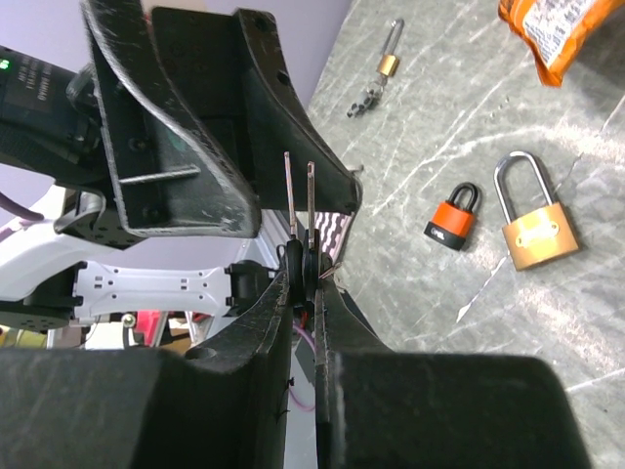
Test item: indicate whether the brass padlock at (532, 230) is located left or right of the gripper.
Answer:
right
The gripper tips — how far from the orange packet at (566, 29), in cm? A rough figure will do. Number only.
Answer:
29
What lateral correction lines the TCP up with the orange padlock at (452, 217), in cm? A rough figure will do. Number only. Use signs: + is right.
Answer:
15
Would the orange padlock at (452, 217) remain out ahead of the end effector after it moves 40 centimeters forward? Write 1 for yes and 0 for no.
Answer:
0
Still short of the brass padlock at (532, 230) after the jaws advance 7.2 centimeters straight ahead? Write 1 for yes and 0 for no.
Answer:
1
